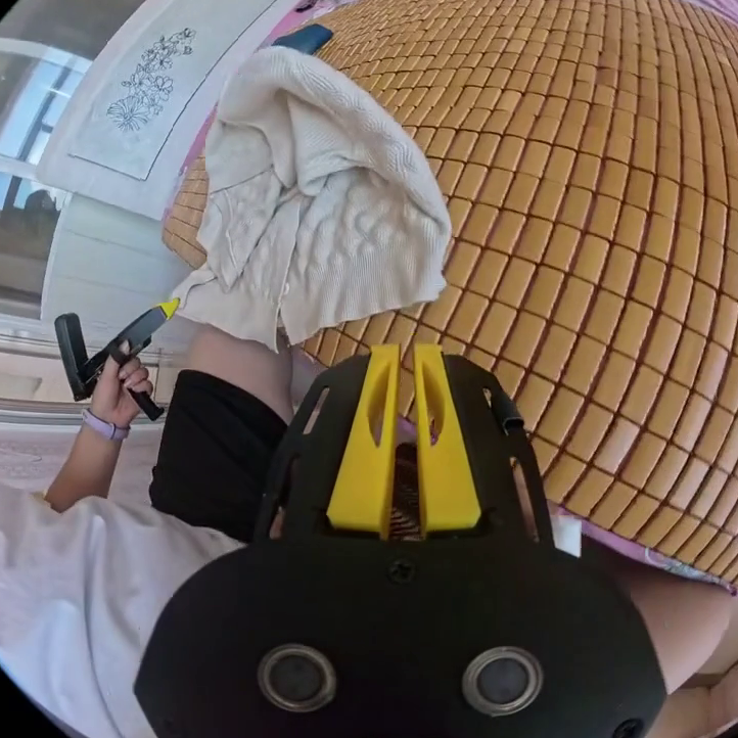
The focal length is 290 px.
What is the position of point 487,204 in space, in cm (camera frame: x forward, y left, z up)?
(18.4, -8.8, 12.5)

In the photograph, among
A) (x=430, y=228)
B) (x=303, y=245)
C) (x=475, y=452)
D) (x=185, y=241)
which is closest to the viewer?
(x=475, y=452)

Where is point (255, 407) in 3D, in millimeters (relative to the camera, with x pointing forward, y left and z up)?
(327, 135, -46)

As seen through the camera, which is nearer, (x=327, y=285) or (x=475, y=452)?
(x=475, y=452)

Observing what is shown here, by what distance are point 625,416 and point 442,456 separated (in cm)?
15.1

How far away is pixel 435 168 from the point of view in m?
0.208

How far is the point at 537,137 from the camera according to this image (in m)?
0.158

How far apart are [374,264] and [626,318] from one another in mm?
198

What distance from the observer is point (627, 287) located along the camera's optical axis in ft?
0.425

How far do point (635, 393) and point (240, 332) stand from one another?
388 mm

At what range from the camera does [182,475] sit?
275mm

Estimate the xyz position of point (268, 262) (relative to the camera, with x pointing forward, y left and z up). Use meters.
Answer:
(0.311, 0.120, 0.121)

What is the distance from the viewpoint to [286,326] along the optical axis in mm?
305

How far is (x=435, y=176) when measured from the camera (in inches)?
8.20

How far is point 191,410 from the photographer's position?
1.022ft

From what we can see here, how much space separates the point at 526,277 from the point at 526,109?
0.171m

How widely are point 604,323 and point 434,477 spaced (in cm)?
15.8

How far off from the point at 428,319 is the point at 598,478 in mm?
165

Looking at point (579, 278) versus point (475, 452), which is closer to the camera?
point (475, 452)

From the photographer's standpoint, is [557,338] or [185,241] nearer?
[557,338]

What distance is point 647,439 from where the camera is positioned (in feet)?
0.403

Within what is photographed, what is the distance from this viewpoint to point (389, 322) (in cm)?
22.7

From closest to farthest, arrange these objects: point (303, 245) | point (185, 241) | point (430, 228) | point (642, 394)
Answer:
1. point (642, 394)
2. point (430, 228)
3. point (303, 245)
4. point (185, 241)
